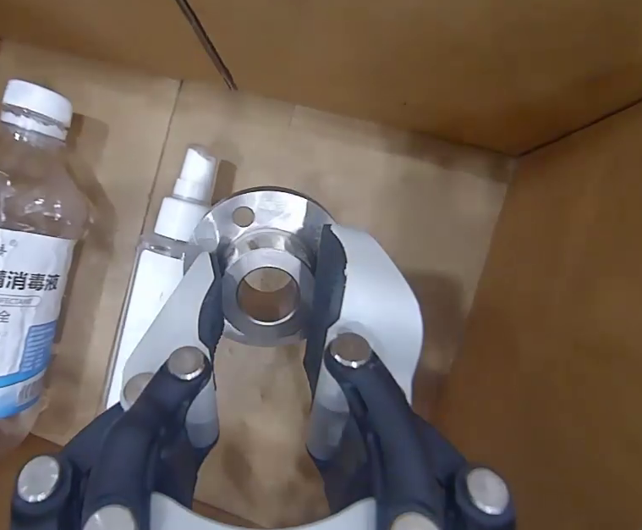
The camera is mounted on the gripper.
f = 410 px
**Question:** Point (304,107) — depth? A rough figure will do.
**Answer:** It's 20 cm away.

**Question:** In terms of distance from the camera, by what margin does point (63,386) exceed point (363,491)? A rough figure will do.
**Answer:** Around 15 cm, I think.

**Question:** What distance separates point (393,215) from point (63,386)? A rough figure will do.
**Answer:** approx 21 cm

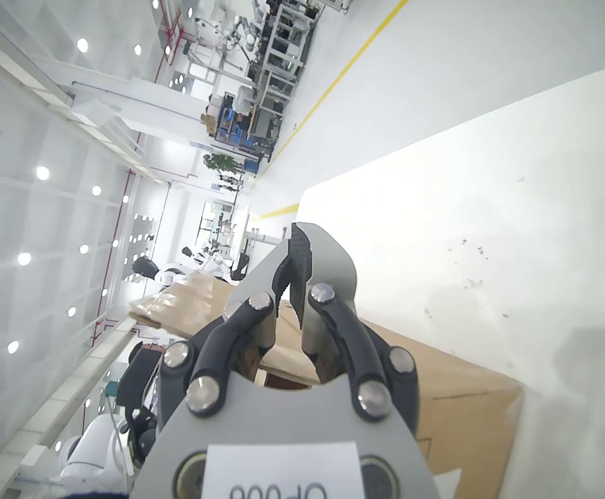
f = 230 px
**Question:** Point (352,64) — depth? A rough figure will do.
**Answer:** It's 206 cm away.

**Question:** In terms of distance from the camera, by what margin does point (245,168) exceed point (414,52)? A rough figure will do.
**Answer:** Around 458 cm, I think.

**Question:** What distance separates point (187,104) from point (352,64)? A rough figure will do.
**Answer:** approx 412 cm

